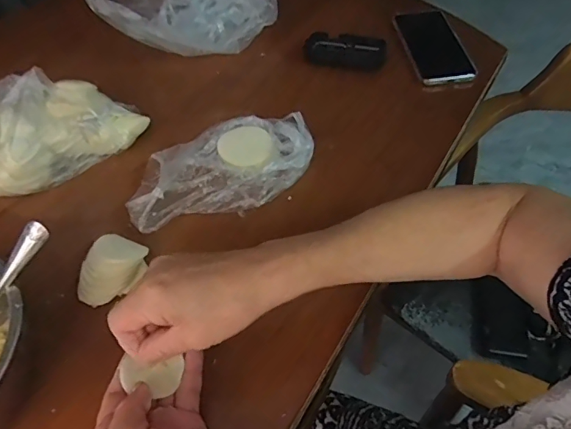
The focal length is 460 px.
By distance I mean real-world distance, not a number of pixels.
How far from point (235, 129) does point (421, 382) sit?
3.164 ft

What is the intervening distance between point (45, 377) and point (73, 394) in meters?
0.029

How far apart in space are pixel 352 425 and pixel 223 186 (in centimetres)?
37.5

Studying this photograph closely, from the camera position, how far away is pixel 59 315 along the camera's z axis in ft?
1.414

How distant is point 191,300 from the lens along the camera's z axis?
12.32 inches

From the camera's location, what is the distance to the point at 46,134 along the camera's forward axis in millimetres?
533

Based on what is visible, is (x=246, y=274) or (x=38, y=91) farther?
(x=38, y=91)

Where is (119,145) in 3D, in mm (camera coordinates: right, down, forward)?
(-191, -80, 556)

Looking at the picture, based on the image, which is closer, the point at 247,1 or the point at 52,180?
the point at 52,180

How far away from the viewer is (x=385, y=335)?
48.18 inches

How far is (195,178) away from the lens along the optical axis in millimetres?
504

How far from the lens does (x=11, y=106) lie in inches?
20.48

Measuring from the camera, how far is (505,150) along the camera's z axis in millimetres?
1710

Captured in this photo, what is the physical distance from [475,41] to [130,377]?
1.962ft

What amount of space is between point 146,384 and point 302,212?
9.10 inches

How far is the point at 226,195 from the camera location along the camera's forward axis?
0.487 m

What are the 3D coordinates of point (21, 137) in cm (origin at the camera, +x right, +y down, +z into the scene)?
(-27.5, -8.0, 51.0)

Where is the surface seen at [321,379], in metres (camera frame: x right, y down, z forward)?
(0.031, 0.135, 0.376)

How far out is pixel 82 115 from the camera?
0.551 meters

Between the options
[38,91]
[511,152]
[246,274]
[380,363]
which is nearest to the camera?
[246,274]

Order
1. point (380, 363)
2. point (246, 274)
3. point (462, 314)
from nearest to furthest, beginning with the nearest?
point (246, 274) < point (462, 314) < point (380, 363)

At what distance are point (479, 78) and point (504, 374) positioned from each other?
381mm

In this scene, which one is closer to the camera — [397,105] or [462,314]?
[397,105]
